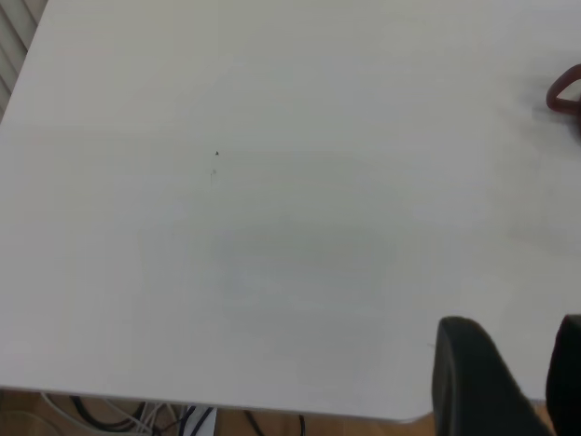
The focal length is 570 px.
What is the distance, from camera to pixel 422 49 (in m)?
0.630

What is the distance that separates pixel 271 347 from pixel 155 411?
0.981 meters

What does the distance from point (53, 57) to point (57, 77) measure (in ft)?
0.097

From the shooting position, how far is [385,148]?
1.867 feet

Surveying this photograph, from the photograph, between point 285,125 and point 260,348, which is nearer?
point 260,348

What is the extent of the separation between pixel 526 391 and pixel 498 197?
18.2 centimetres

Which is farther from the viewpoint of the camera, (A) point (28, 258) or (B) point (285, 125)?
(B) point (285, 125)

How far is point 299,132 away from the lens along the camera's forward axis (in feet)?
1.897

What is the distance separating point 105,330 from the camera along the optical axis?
1.581 feet

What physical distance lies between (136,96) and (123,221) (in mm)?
146

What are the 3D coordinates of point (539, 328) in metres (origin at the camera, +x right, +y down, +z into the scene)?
(0.210, 0.094, 0.483)

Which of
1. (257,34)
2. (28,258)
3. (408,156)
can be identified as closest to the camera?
(28,258)

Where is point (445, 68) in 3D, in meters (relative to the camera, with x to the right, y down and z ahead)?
(0.166, -0.161, 0.618)

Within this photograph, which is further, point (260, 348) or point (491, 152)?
point (491, 152)

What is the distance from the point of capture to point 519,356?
472 millimetres

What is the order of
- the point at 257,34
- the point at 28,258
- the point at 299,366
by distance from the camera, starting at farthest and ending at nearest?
the point at 257,34, the point at 28,258, the point at 299,366

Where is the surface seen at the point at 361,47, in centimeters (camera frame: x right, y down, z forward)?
(7.8, -18.8, 63.2)

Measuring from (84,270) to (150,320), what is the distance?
3.04 inches

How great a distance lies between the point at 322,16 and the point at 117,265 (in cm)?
36.1

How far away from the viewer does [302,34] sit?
0.640 m

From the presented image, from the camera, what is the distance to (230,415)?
1.330m

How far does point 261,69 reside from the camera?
0.617 meters

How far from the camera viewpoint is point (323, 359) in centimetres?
47.1
